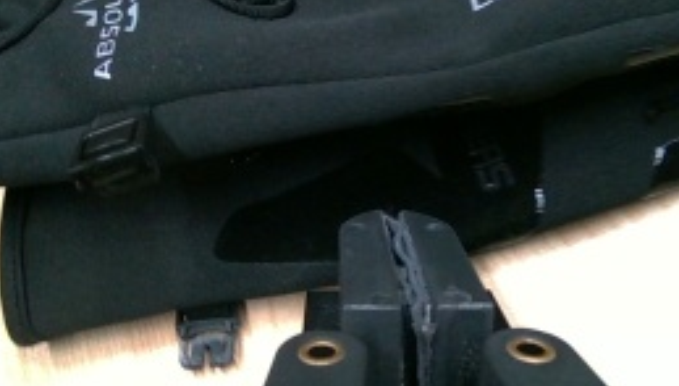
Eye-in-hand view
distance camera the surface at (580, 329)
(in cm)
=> 11.3
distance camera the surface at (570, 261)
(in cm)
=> 12.0
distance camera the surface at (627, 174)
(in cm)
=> 12.2
